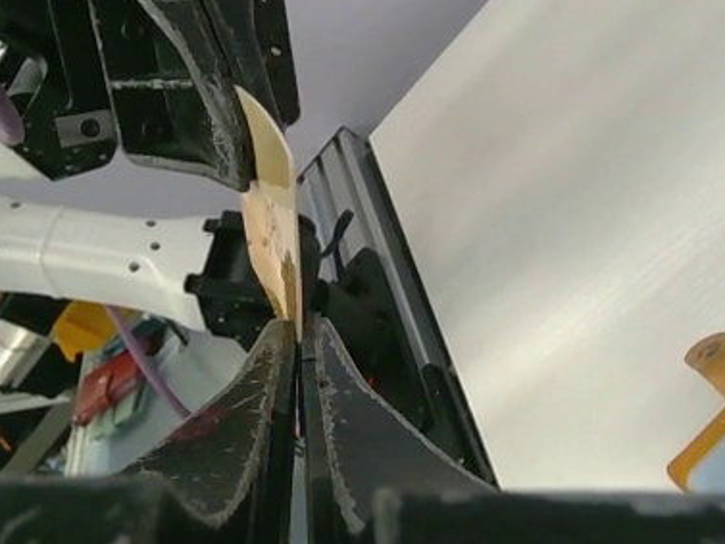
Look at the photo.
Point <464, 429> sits 18.7 in from the camera.
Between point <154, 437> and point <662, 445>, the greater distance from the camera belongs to point <154, 437>.
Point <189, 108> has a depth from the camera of 8.1 in.
